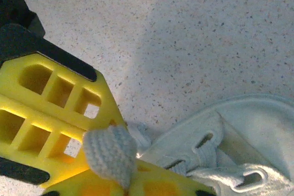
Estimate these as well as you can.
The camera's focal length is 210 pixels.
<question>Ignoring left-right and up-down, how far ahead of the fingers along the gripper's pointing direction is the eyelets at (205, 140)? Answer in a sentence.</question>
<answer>To be level with the eyelets at (205, 140), the gripper must still advance 5.9 cm.</answer>
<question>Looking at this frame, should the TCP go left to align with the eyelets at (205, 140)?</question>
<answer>No.</answer>
